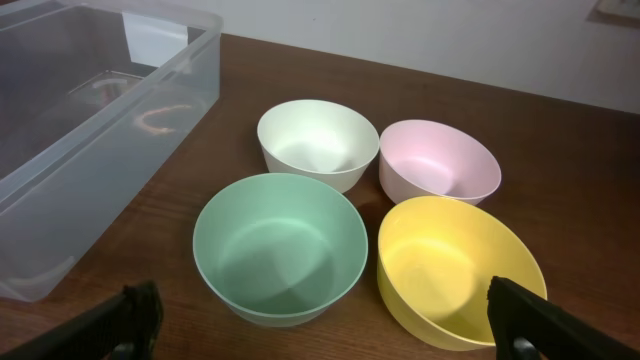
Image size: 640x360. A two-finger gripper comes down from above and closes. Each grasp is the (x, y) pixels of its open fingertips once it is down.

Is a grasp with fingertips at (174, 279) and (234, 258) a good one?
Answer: Yes

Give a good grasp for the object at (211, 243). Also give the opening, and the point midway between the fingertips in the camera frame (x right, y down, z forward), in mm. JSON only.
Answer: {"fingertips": [[172, 278], [235, 255]], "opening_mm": 44, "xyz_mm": [-77, 61, 225]}

